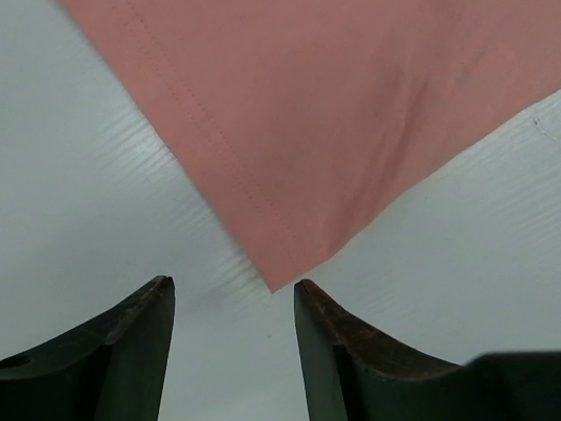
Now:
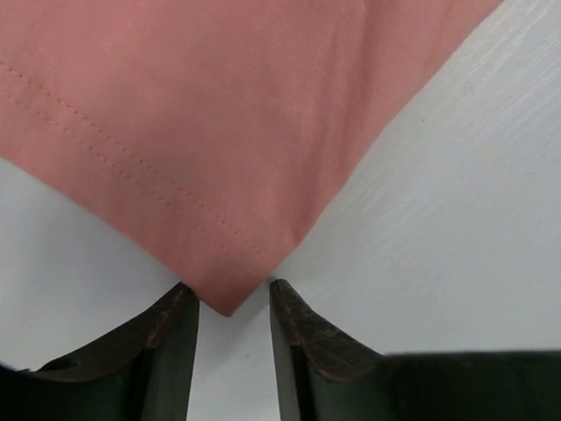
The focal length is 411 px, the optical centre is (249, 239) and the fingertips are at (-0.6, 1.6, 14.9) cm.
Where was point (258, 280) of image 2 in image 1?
[297, 274]
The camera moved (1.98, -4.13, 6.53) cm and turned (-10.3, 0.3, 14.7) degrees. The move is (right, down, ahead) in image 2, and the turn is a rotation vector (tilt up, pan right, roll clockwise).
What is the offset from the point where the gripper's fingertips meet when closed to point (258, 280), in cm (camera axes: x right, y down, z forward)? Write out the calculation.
Match in image 1: (297, 274)
Lens distortion: small
With the camera's turn undone = (297, 274) rotated by (10.3, -0.3, -14.7) degrees = (293, 188)
Parallax in y = 188 - 280 = -92 px
Pixels from centre = 188 - 239 = -51 px
Depth = (focal length * move down - pixels from centre * move ahead) / parallax = (411 * (-4.13) - (-51) * 6.53) / (-92) = (-1697.43 - (-333.03)) / (-92) = -1364.4 / (-92) = 14.8 cm
Right of the camera = (x - centre x) * depth / focal length = (258 - 249) * 14.8 / 411 = 0.3 cm
Down from the camera = (y - centre y) * depth / focal length = (280 - 239) * 14.8 / 411 = 1.5 cm
From the fingertips = (right, down, depth) - fingertips = (0.3, 1.5, 14.8) - (-0.6, 1.6, 14.9) = (0.9, -0.1, -0.1) cm
Between the fingers? yes
